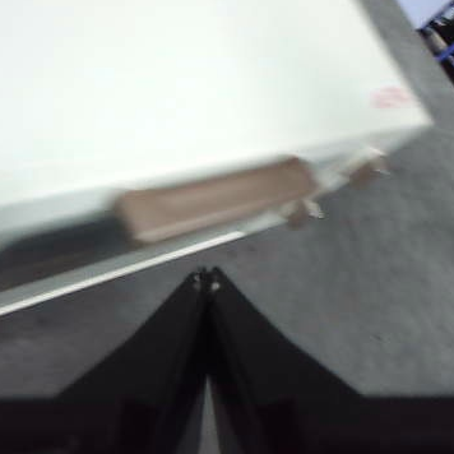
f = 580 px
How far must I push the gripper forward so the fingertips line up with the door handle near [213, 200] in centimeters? 15.4
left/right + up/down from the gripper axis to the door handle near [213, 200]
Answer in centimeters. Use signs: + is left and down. -0.3, 4.2
